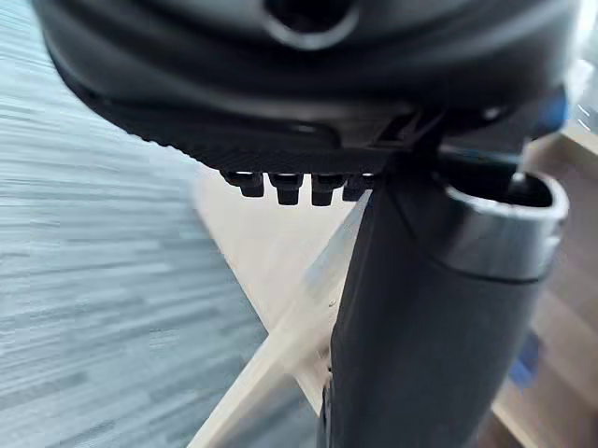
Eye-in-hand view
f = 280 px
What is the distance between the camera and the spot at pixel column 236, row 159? I'd say 6.5 cm.
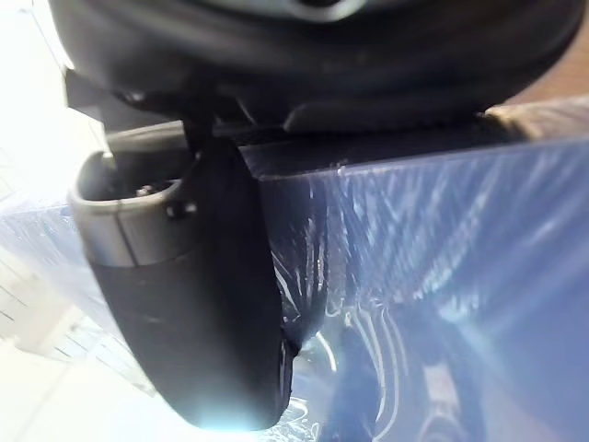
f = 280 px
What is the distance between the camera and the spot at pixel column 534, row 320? I'd say 8.6 cm.
